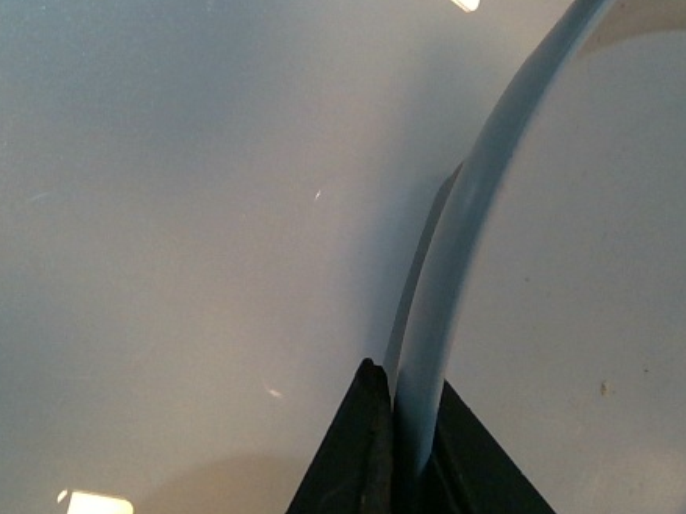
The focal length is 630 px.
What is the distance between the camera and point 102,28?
0.36 meters

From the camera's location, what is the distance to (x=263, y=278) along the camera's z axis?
406 mm

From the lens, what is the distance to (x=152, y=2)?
1.229 ft

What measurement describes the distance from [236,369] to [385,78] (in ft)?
0.79

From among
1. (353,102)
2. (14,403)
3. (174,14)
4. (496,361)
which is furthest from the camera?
(353,102)

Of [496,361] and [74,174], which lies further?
[74,174]

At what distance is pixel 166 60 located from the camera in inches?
14.86

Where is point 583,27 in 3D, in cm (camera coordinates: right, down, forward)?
(3.3, -3.2, 8.6)

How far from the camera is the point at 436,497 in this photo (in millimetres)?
75

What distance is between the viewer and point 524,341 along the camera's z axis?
0.404 ft

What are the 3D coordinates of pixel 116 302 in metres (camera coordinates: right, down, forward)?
(-0.129, 0.026, 0.353)

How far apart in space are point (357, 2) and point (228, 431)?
1.045ft

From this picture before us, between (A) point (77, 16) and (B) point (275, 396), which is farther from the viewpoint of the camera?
(B) point (275, 396)

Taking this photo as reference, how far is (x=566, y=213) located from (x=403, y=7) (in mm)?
409

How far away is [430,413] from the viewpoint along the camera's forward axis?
8.2 cm

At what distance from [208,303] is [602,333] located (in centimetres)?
28.6

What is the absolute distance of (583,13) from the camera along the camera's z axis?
8.7 centimetres

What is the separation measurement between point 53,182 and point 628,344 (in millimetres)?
301

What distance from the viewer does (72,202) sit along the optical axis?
0.34 metres

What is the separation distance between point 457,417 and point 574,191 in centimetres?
6.2

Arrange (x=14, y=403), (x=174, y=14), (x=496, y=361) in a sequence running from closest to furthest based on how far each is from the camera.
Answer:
(x=496, y=361) → (x=14, y=403) → (x=174, y=14)

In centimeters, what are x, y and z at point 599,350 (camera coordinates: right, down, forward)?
(5.6, 2.0, 13.6)

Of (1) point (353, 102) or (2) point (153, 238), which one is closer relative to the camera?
(2) point (153, 238)
